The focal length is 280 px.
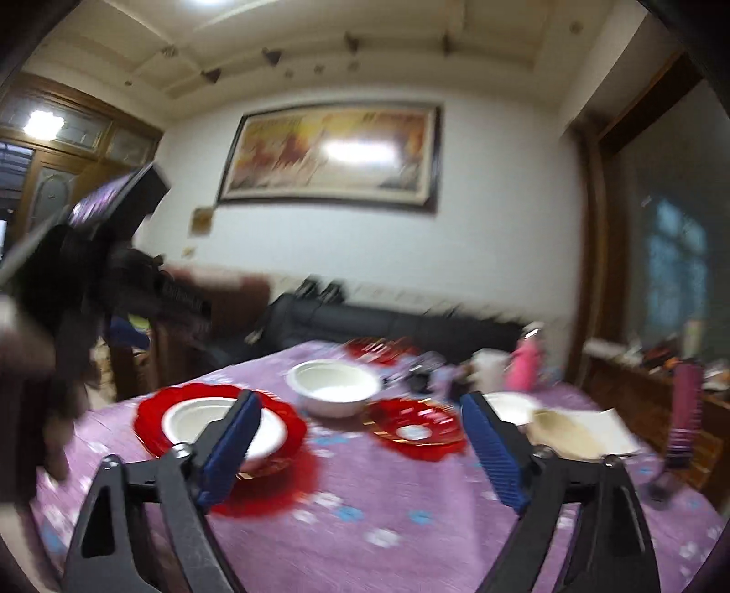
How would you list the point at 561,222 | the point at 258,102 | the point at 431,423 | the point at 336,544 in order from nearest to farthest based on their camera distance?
the point at 336,544, the point at 431,423, the point at 561,222, the point at 258,102

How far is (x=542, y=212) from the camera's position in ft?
5.538

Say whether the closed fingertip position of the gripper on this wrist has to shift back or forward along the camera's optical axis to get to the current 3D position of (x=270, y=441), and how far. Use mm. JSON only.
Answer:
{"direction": "forward", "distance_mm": 119}

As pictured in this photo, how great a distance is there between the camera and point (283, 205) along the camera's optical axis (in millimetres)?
2085

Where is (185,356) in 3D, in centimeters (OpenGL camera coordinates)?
(-96.9, -22.6, -131.8)

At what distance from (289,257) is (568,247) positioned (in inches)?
85.53

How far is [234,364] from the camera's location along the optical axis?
136.3 centimetres

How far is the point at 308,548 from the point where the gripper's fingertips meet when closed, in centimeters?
16.1

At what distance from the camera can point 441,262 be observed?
1.874m

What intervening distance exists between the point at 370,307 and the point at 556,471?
1.785m

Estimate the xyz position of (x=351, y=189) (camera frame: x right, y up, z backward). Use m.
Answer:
(-0.072, 0.944, -1.959)

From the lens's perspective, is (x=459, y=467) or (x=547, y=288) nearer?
(x=459, y=467)

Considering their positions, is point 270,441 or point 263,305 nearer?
point 270,441

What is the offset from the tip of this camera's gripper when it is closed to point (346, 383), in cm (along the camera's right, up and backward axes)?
(-2.7, -9.0, -37.8)

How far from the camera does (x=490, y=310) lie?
5.955 feet

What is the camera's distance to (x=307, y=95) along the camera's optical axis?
6.564 feet

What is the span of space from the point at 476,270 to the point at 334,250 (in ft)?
3.396

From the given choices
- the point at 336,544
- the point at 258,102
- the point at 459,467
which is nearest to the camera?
the point at 336,544

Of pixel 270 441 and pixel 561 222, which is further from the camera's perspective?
pixel 561 222

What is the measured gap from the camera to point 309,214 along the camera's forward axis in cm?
204.5

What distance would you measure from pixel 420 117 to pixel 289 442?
2390 mm

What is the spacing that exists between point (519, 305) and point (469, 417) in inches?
78.17

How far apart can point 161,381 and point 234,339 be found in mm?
783

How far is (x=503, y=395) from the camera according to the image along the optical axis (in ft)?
1.551

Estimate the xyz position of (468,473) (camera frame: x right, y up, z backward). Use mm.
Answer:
(140, -207, -304)

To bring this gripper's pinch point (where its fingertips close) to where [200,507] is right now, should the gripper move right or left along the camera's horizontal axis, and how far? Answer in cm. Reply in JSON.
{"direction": "left", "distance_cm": 4.7}

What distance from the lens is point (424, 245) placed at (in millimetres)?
1889
